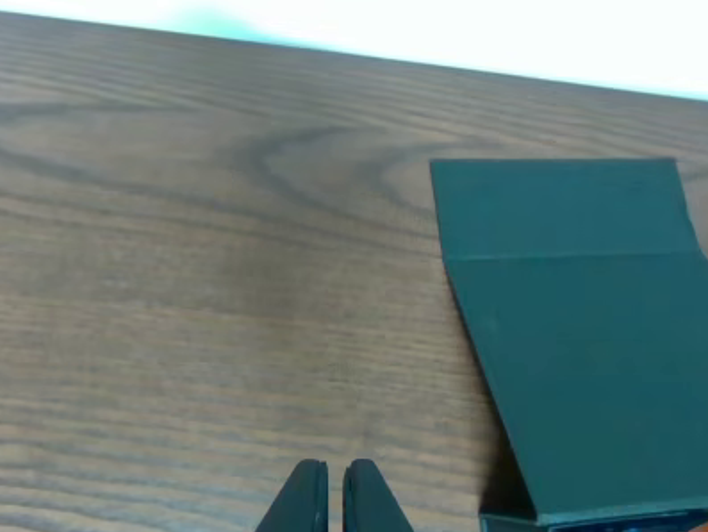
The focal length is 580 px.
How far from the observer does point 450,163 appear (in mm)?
431

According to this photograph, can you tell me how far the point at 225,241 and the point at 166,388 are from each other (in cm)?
10.2

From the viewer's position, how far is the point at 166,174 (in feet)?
1.284

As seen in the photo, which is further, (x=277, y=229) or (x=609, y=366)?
(x=277, y=229)

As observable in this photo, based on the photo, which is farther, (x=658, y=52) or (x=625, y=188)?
(x=658, y=52)

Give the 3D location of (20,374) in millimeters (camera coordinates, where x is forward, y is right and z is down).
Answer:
(333, -198, 64)

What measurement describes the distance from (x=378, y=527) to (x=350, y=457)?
295mm

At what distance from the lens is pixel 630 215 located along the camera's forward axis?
17.37 inches

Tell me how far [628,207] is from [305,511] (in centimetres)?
43.4

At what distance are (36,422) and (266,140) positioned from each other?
235 millimetres

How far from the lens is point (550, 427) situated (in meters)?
0.314

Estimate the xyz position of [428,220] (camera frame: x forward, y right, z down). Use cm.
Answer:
(41.3, 5.2, -3.2)

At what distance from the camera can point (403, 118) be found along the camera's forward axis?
43.8cm

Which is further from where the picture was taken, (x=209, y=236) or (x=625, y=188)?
(x=625, y=188)

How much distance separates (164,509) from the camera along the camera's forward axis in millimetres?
323

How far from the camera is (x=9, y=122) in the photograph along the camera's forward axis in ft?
1.262

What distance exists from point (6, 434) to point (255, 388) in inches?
5.72

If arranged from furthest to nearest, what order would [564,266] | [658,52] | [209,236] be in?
[658,52] > [564,266] > [209,236]

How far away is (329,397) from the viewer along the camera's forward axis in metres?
0.360

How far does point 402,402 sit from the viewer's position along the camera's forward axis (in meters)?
0.367

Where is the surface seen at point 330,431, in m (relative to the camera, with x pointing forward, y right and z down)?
(0.354, -0.015, 0.102)

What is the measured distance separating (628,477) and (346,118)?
0.293m

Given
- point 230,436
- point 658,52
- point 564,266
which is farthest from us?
point 658,52
